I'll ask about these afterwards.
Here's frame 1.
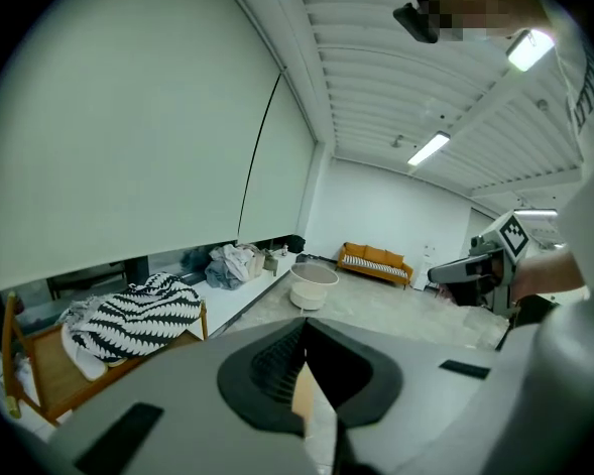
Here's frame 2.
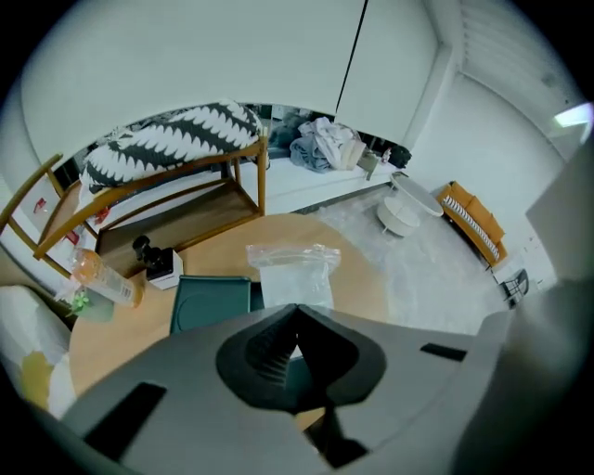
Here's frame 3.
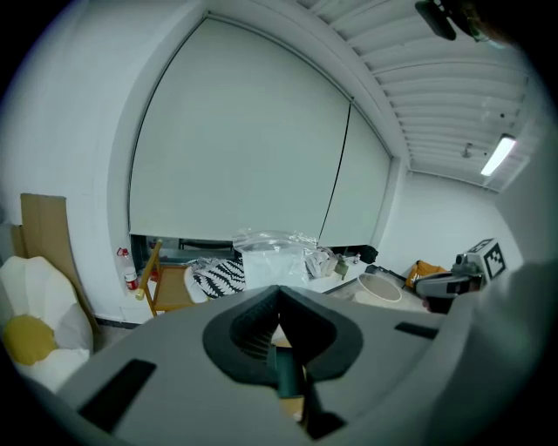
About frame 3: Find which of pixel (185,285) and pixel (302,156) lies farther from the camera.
Pixel (302,156)

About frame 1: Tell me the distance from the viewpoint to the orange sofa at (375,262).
341 cm

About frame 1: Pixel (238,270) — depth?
121 cm

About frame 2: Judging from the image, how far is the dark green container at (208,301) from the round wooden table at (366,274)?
41 cm

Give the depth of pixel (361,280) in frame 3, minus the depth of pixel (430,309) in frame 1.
-72 cm

